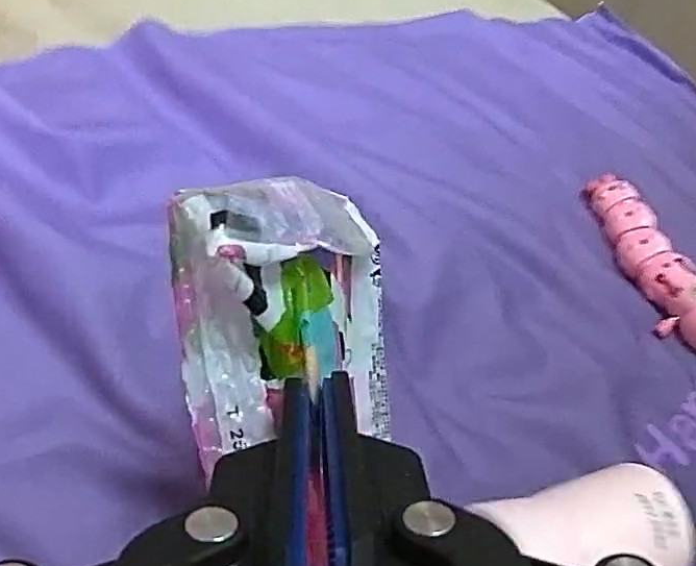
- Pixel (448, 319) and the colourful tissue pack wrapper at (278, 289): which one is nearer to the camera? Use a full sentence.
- Depth-wise, of pixel (448, 319) and the colourful tissue pack wrapper at (278, 289), the nearer is the colourful tissue pack wrapper at (278, 289).
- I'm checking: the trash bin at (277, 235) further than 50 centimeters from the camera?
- This photo doesn't show any trash bin.
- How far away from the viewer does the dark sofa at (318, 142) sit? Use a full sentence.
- I'd need a view that shows the dark sofa, and this one doesn't.
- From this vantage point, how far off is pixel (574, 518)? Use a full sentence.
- Looking through the camera, pixel (574, 518) is about 16.6 centimeters away.
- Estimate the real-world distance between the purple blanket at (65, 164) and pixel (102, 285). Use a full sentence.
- The straight-line distance between the purple blanket at (65, 164) and pixel (102, 285) is 7.2 centimeters.
